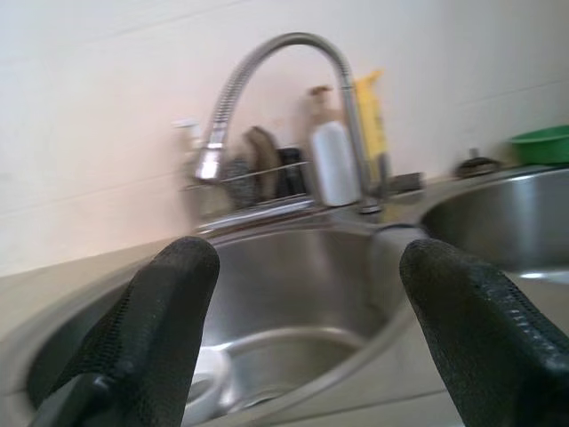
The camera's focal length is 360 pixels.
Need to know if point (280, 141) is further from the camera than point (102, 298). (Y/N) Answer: Y
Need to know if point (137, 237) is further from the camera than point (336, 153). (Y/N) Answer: Y
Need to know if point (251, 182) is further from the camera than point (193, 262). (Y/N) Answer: Y
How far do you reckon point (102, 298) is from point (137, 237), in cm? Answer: about 20.8 cm
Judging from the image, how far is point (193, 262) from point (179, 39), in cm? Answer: about 57.9 cm
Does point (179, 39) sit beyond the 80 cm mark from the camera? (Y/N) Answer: N
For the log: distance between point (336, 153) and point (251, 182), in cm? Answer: about 13.7 cm
